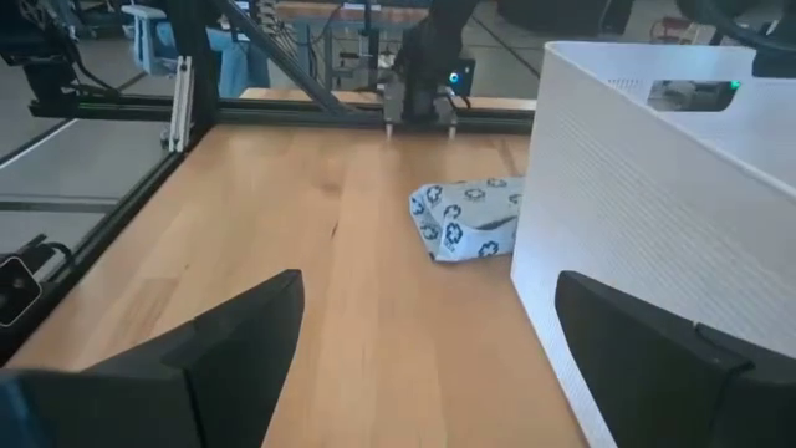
Q1. How far is the packet from my fingertips?
A1. The gap from the gripper tips to the packet is around 30.4 cm.

